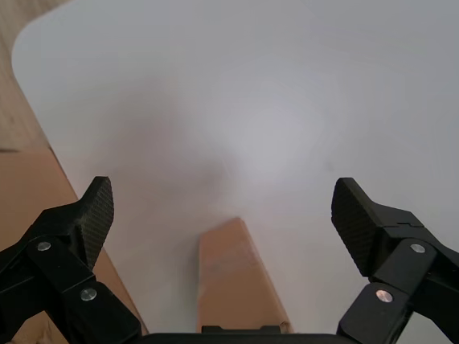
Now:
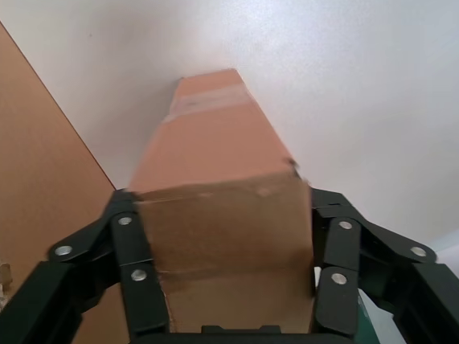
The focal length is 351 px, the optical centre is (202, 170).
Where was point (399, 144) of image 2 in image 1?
hidden
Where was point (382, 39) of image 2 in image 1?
hidden
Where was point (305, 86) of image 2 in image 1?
[306, 241]
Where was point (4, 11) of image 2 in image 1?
[75, 177]
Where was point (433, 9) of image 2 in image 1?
[403, 188]
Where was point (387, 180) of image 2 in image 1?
hidden
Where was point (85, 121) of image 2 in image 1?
[123, 262]
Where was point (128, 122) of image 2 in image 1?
[159, 264]
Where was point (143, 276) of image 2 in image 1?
on the gripper
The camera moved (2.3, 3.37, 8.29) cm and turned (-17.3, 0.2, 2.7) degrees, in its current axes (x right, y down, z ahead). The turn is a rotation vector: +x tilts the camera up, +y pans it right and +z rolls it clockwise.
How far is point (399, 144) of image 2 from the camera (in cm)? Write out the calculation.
Same point in image 1: hidden, so can't triangulate
Depth ≈ 37.5 cm
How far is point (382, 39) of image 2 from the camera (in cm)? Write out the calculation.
Same point in image 1: hidden, so can't triangulate
Depth ≈ 32.4 cm
